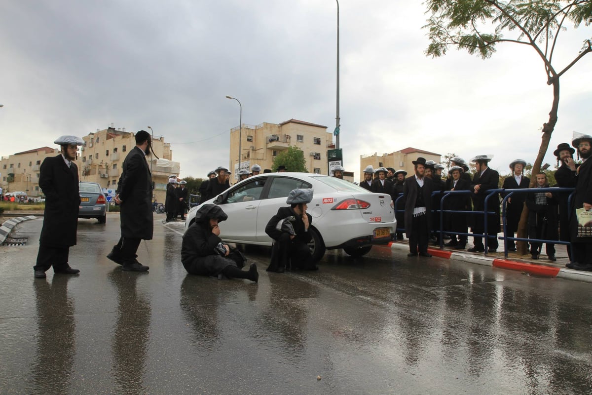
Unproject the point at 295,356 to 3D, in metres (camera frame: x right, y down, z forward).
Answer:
(-0.01, 1.12, 3.01)

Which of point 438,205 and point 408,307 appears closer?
point 408,307

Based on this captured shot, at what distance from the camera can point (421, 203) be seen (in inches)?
330

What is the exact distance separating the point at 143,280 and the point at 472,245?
8270 mm

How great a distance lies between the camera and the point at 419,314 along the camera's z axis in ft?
13.6

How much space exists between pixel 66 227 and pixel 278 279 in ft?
9.29

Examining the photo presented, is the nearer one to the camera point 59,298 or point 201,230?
point 59,298

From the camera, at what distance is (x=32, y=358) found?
2877 millimetres

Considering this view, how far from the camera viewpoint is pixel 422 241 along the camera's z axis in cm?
838

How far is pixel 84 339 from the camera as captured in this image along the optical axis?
3.27m

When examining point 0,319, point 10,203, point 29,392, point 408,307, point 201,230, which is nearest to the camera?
point 29,392

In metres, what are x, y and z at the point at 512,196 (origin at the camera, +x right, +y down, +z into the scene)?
(4.55, -0.03, 8.95)

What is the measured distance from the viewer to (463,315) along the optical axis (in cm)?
420

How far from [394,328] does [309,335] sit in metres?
0.78

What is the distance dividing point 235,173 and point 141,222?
64.0 m

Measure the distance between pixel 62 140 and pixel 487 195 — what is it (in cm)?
733

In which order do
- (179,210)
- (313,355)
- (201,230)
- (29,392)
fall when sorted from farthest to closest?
1. (179,210)
2. (201,230)
3. (313,355)
4. (29,392)

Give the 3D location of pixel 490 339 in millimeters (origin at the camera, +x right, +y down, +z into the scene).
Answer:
(1589, 1162, 3479)

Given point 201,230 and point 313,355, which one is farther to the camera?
point 201,230

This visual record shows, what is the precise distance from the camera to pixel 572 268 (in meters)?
6.56

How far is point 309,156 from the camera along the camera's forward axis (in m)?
70.7

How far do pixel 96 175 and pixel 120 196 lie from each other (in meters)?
77.2

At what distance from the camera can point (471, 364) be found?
2963mm
